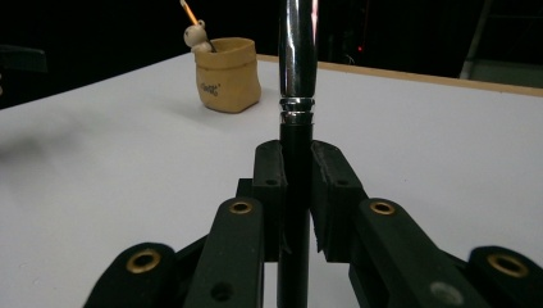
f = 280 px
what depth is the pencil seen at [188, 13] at 350 millimetres
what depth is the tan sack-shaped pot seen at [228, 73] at 325 millimetres
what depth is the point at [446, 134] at 270 millimetres
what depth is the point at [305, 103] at 83 millimetres
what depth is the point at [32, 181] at 266 millimetres
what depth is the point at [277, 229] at 70 millimetres
